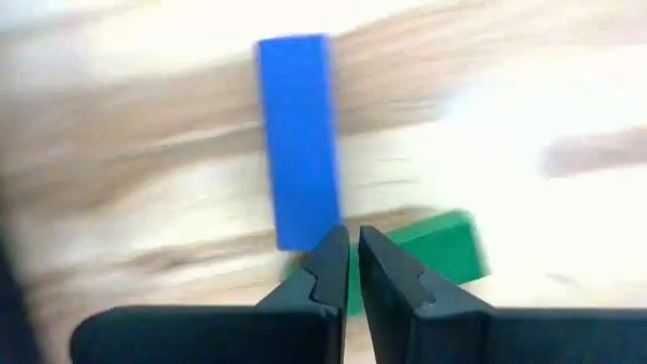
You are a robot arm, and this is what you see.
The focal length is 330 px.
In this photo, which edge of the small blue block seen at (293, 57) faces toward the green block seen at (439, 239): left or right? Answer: right
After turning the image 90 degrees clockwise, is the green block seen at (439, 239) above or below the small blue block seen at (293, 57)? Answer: below
